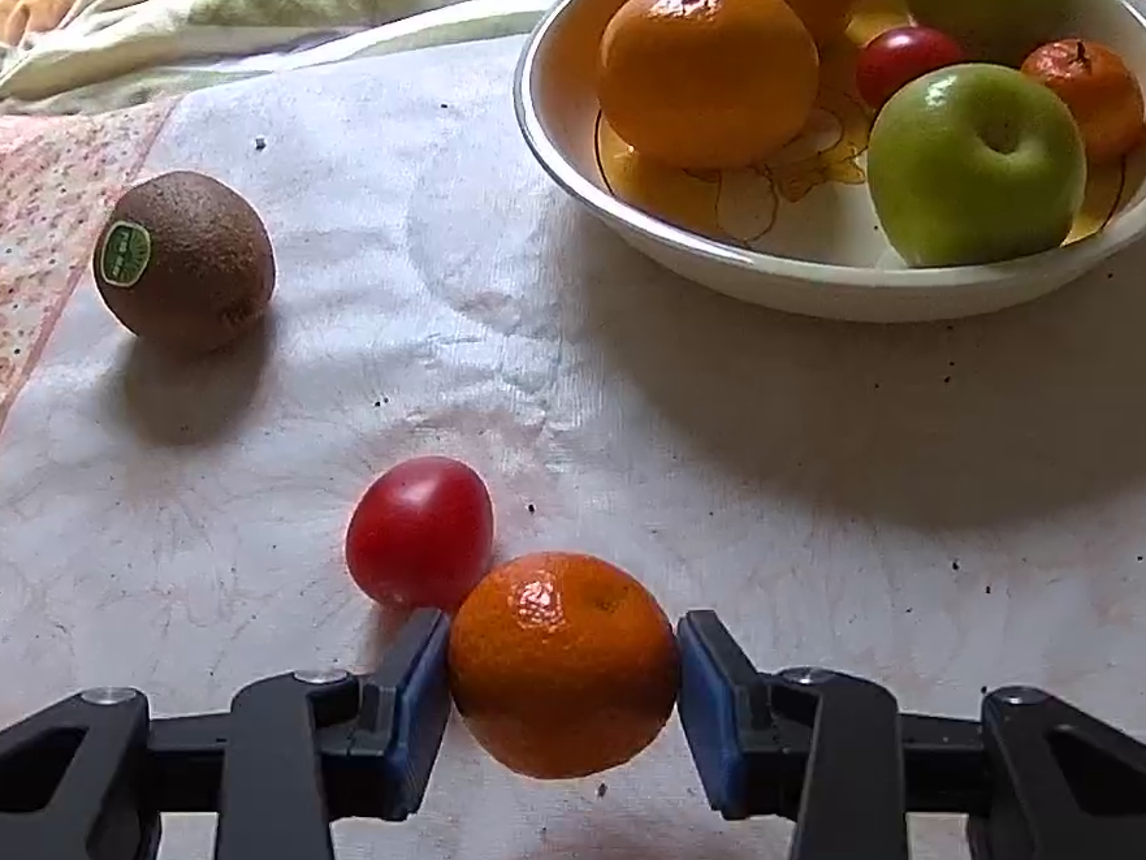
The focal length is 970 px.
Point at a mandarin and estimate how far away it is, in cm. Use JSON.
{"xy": [559, 651], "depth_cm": 12.5}
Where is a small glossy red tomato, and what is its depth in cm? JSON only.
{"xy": [423, 522], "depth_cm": 19.4}
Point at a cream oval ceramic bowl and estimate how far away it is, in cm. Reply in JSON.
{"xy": [799, 269], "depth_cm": 20.0}
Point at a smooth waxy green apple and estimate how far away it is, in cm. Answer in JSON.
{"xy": [972, 152], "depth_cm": 19.2}
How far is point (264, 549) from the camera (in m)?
0.224
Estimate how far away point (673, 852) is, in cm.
16.4
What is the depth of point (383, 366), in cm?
25.5
